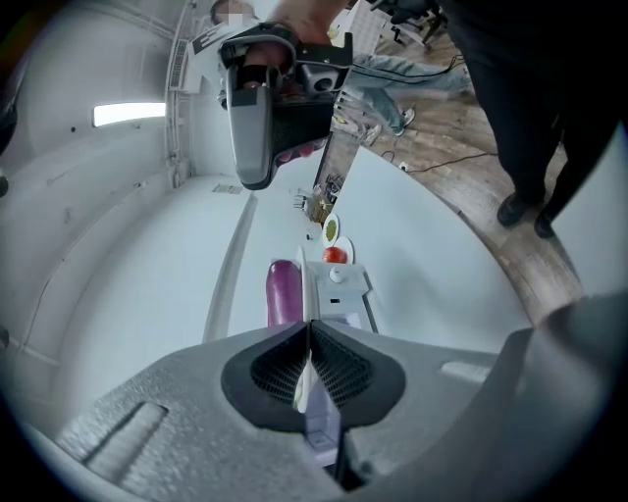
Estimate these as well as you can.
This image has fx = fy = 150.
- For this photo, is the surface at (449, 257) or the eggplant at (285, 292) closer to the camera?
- The eggplant at (285, 292).
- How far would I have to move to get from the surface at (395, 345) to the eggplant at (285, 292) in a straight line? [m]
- 0.11 m.
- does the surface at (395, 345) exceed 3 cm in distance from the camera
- Yep.
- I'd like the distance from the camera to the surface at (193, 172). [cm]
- 279 cm.
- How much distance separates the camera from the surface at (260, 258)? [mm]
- 1785 mm.
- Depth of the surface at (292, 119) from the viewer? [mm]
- 106 mm.
